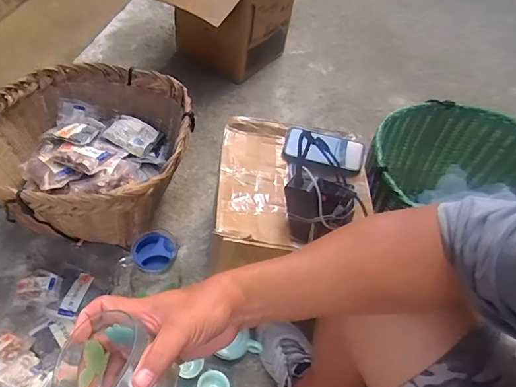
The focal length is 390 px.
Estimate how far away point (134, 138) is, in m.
1.09
